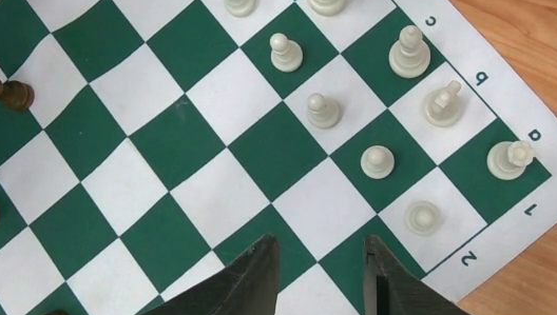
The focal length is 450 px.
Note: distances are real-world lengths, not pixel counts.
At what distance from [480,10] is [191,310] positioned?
20.1 centimetres

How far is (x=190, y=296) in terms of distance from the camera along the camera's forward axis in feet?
0.309

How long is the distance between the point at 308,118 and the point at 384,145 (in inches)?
1.56

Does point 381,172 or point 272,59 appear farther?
point 272,59

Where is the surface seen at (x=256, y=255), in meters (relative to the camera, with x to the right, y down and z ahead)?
(-0.005, 0.026, 0.122)

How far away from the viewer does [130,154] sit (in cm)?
24.9

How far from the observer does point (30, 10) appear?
0.906 ft

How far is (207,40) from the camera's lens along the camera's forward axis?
0.813ft

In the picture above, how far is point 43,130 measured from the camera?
264mm

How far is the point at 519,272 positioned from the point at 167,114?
0.191 meters

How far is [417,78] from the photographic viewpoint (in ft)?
0.716

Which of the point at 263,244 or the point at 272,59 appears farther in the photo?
the point at 272,59

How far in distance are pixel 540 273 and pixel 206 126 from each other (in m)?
0.178

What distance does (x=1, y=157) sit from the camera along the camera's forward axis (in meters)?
0.268

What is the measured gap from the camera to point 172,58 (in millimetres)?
251

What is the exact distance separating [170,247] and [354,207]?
0.096 meters

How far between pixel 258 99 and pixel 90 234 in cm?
11.3

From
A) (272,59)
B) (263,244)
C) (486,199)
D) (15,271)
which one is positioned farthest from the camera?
(15,271)

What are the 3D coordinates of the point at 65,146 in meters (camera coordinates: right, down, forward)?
(-0.112, -0.005, 0.259)

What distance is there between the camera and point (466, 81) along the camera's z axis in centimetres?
21.2

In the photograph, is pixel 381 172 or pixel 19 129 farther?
pixel 19 129

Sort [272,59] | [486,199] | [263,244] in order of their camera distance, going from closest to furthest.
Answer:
1. [263,244]
2. [486,199]
3. [272,59]

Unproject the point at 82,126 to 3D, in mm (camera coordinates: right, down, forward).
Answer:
(-103, -16, 258)
